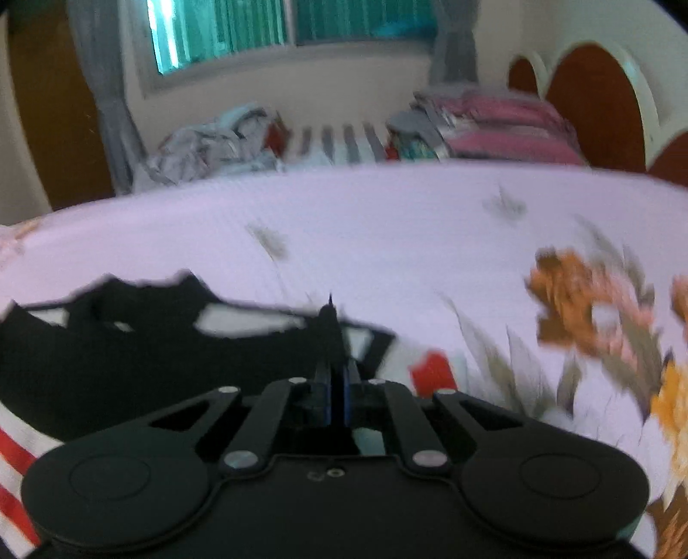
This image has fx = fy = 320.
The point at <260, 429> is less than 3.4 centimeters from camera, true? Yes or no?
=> No.
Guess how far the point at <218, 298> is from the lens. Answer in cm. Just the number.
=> 21.4
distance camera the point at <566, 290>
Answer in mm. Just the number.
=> 197
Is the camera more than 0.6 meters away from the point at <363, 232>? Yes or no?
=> No.
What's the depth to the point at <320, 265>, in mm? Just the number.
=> 239
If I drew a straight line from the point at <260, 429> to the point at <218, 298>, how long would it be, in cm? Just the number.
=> 16.4
